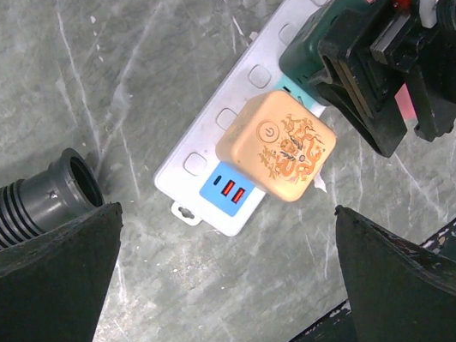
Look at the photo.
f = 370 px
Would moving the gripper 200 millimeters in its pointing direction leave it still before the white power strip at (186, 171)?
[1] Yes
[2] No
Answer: 2
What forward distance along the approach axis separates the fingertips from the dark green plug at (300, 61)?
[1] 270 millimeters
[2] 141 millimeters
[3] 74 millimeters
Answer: 2
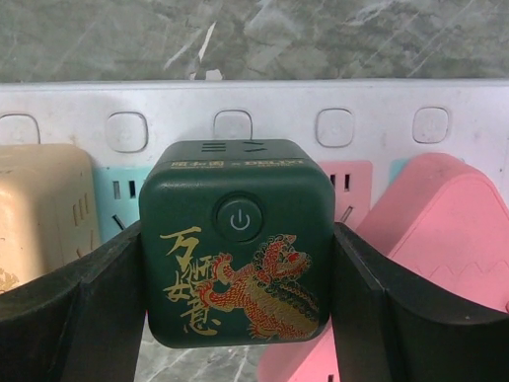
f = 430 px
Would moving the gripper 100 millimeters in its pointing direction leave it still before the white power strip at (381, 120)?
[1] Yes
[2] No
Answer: 2
